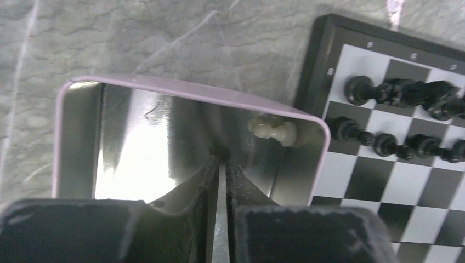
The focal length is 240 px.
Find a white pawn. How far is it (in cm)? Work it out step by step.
Location: (283, 132)
Edge pixels: (254, 134), (296, 134)
Span in the image = 296 − 254 = 42 px
Actual span ≈ 2.5 cm
Distance = focal length × actual span / span in the image = 240 × 2.5 / 42 = 14.3 cm
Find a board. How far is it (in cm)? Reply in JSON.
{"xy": [410, 191], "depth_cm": 17.0}
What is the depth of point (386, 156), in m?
0.152
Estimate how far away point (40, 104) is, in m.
0.130
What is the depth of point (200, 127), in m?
0.148
